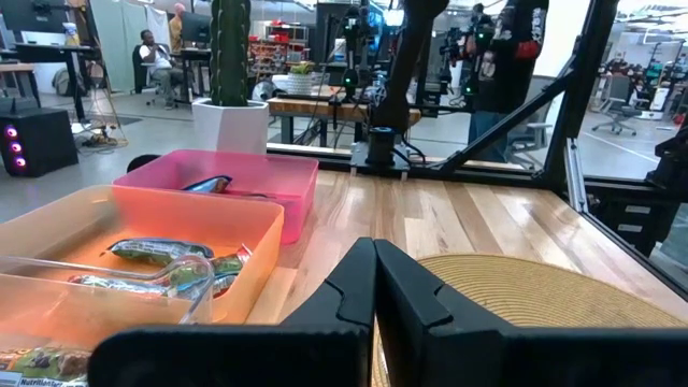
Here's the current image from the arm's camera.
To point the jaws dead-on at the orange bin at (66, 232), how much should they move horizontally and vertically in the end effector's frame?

left 33.8 centimetres; down 12.1 centimetres

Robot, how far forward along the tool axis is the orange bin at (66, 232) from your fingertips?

26.5 centimetres

